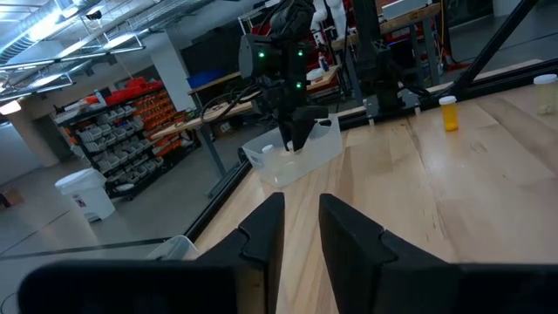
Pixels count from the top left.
The 3D distance between the point at 154,233 and the point at 22,59 comes to 4.6 meters.
Relative to the camera, the point at 153,111 sits at a depth of 4.7 meters.
For the point at 115,194 versus the point at 489,194, closer to the camera is the point at 489,194.
